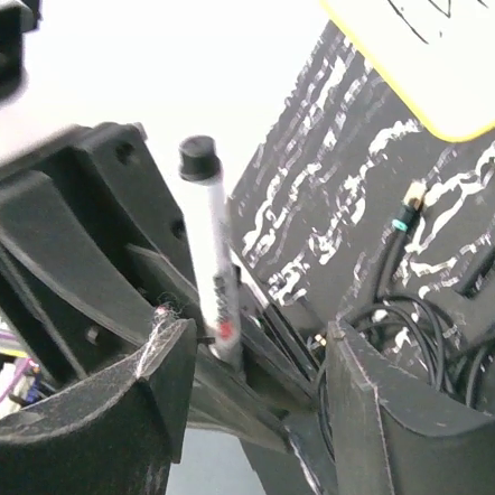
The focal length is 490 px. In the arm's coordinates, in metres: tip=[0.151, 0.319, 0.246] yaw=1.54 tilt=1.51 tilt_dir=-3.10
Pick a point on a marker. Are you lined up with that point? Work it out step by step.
Marker: at (205, 204)
Spot straight below the gripper: (258, 331)
Offset right in the picture ~ 0.034 m, ignoring height (the point only appears left of the landing spot because of the viewpoint)
Offset up in the picture ~ 0.005 m
Picture right, in the arm's axes = (cos(yaw), sin(yaw)) = (cos(1.54), sin(1.54)) = (0.031, 1.000)
Picture up, in the arm's axes = (-sin(yaw), cos(yaw)) = (-1.000, 0.031)
Move = offset right * picture right + offset up * picture up = 0.034 * (0.031, 1.000) + 0.005 * (-1.000, 0.031) = (-0.004, 0.034) m
New position = tip + move = (0.151, 0.319) + (-0.004, 0.034) = (0.147, 0.353) m
Distance to move = sqrt((-0.004)**2 + 0.034**2) = 0.034 m
Lined up (within 0.02 m)? 0.034 >= 0.02, so no
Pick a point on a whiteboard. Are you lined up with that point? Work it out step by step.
Whiteboard: at (473, 58)
Spot straight below the gripper: (258, 331)
Offset right in the picture ~ 0.045 m
Offset up in the picture ~ 0.237 m
Picture right, in the arm's axes = (cos(yaw), sin(yaw)) = (cos(1.54), sin(1.54)) = (0.031, 1.000)
Picture up, in the arm's axes = (-sin(yaw), cos(yaw)) = (-1.000, 0.031)
Move = offset right * picture right + offset up * picture up = 0.045 * (0.031, 1.000) + 0.237 * (-1.000, 0.031) = (-0.236, 0.052) m
New position = tip + move = (0.151, 0.319) + (-0.236, 0.052) = (-0.085, 0.371) m
Distance to move = sqrt((-0.236)**2 + 0.052**2) = 0.242 m
Lined up (within 0.02 m)? 0.242 >= 0.02, so no
